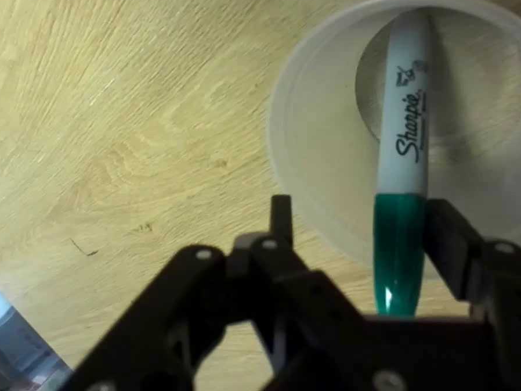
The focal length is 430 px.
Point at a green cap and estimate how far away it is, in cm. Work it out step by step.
Position in the image: (399, 244)
Edge pixels: (374, 254), (423, 255)
Size in pixels = sqrt((423 - 374)**2 + (255 - 254)**2) = 49 px
Physical size ~ 1.8 cm
Depth = focal length * physical size / size in pixels = 430 * 1.8 / 49 = 15.8 cm
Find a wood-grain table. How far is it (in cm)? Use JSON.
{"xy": [131, 118], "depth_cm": 32.3}
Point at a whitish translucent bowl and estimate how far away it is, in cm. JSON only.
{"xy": [324, 158], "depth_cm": 20.0}
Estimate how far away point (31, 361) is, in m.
0.782
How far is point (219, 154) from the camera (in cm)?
30.2
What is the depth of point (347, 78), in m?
0.214
